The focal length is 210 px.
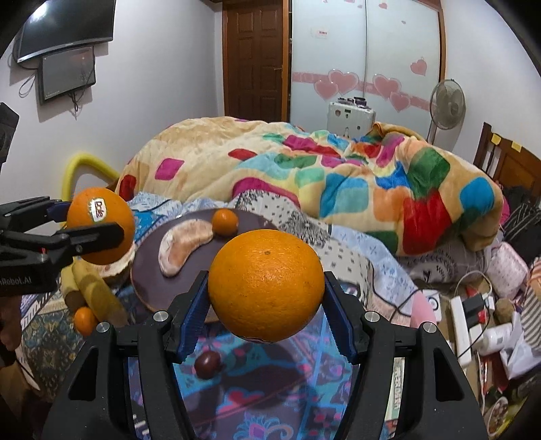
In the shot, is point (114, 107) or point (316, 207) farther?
point (114, 107)

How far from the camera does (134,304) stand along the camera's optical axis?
7.64 inches

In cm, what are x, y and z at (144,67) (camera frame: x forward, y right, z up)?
(110.6, -95.9, 125.2)

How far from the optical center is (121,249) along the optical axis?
0.433 feet

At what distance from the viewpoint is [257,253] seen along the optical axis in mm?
96

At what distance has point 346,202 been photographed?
0.45 meters

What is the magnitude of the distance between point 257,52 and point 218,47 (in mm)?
531

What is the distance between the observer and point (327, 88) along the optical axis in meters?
1.53

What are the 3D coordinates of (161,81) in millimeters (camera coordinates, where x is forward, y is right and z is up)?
(1352, -906, 1257)

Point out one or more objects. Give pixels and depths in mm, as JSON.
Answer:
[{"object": "dark fruit", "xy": [207, 364], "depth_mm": 140}, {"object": "peeled pomelo segment", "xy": [182, 245], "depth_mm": 250}, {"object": "plain orange", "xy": [265, 286], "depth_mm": 87}, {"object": "small mandarin", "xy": [224, 221], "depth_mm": 274}]

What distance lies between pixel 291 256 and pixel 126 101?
1696 millimetres

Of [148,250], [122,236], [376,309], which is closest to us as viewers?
[122,236]

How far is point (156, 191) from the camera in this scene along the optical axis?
544 mm

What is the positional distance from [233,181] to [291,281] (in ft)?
1.29

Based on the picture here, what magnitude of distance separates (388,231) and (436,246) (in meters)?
0.13

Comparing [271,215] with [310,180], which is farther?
[310,180]

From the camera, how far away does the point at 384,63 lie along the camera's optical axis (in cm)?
118.9

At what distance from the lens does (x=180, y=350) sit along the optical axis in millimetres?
62
